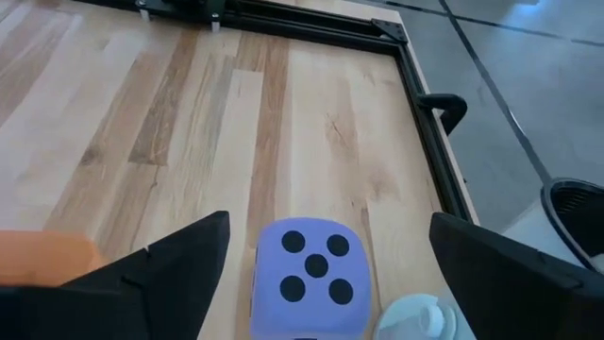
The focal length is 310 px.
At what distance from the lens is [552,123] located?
6.916 feet

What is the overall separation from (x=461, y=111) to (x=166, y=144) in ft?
1.339

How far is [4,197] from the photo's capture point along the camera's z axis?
276 millimetres

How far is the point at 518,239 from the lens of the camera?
0.148m

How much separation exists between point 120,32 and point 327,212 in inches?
15.77

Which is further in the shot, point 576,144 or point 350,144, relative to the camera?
point 576,144

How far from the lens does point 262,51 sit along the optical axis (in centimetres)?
48.5

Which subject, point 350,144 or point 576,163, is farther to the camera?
point 576,163

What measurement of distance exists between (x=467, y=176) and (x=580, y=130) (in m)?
1.191

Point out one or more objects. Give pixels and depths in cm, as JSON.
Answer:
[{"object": "purple die", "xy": [316, 278], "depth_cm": 20.7}]

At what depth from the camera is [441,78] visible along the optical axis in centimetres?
216.6

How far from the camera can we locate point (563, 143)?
1.997m

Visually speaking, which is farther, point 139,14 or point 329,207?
point 139,14

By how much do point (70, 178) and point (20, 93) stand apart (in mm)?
144

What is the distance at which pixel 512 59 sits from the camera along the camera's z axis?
8.362ft

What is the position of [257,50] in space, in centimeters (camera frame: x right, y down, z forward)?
(-7.2, -19.0, 48.1)

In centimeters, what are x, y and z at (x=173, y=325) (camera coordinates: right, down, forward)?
(-3.0, 3.5, 7.0)

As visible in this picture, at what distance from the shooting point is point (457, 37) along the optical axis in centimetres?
258.9
